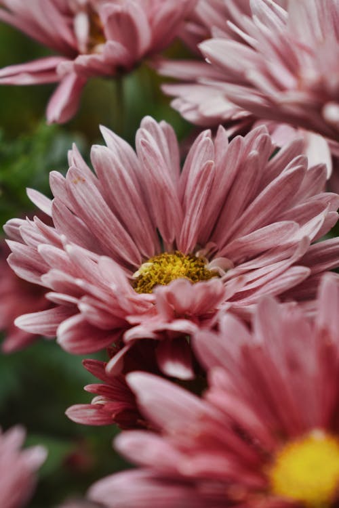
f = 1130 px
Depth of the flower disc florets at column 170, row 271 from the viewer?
Around 24.5cm.
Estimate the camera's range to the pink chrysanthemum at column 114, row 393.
Around 20.8cm.
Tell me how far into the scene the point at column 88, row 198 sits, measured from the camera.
Around 22.3cm.
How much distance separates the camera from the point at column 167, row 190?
Around 22.9cm.
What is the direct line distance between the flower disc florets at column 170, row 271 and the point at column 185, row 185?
Around 2.2cm.
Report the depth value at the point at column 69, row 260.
Around 20.9cm.
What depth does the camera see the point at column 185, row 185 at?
Around 23.3cm.
